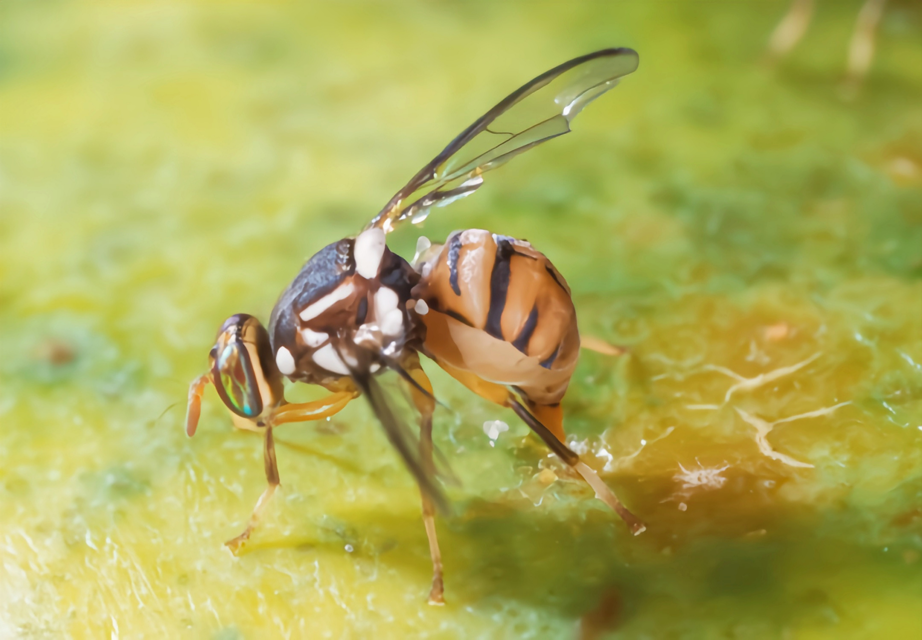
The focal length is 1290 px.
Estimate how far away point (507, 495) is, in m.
0.02
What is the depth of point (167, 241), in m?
0.03
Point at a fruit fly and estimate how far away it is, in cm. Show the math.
Location: (426, 310)
Edges: (228, 545), (634, 52)
Size in pixels = √((634 − 228)² + (545 − 52)²) = 639 px
Physical size ≈ 1.0 cm
Depth = focal length × physical size / size in pixels = 1290 × 1.0 / 639 = 2.0 cm
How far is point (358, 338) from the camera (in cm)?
2.0
